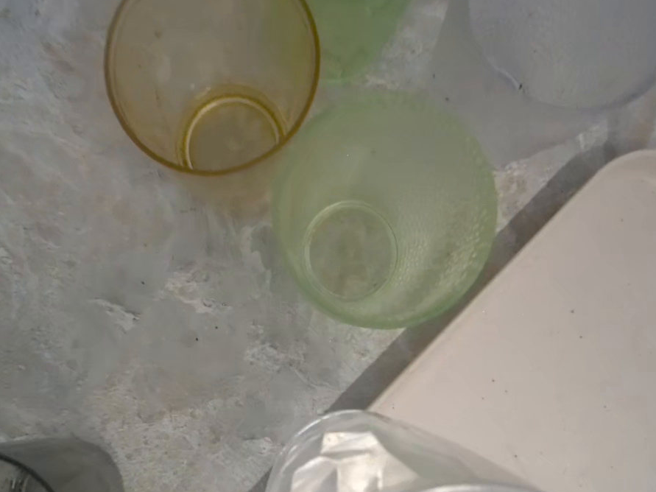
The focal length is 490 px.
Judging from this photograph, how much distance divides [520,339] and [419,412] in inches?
2.28

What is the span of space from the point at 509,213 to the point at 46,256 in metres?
0.230

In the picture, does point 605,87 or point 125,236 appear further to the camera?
point 125,236

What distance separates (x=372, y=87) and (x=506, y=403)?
0.158 m

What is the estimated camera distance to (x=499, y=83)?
0.184m

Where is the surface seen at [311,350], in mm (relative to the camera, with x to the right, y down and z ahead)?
(-9, 49, 240)

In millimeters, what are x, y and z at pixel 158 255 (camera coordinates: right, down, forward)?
(-86, 5, 242)

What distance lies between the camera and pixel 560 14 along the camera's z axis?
0.189 m

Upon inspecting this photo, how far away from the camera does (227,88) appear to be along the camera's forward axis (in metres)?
0.256

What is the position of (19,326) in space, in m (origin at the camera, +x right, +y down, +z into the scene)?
(-0.156, 0.037, 0.229)

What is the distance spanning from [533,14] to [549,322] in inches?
5.00

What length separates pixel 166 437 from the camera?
0.226m

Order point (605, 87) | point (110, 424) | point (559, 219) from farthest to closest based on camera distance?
point (559, 219) > point (110, 424) > point (605, 87)

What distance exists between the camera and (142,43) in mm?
196

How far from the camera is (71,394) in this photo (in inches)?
8.87

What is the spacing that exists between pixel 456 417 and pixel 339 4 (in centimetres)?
17.1

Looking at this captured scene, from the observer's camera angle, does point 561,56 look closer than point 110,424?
Yes

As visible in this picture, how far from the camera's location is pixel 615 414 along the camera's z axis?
0.245 metres

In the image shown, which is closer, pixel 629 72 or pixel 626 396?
pixel 629 72

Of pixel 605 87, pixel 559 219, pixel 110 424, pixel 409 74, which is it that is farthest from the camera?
pixel 409 74

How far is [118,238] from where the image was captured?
0.241 m

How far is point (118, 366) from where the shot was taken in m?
0.230

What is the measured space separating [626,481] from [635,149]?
0.483 ft
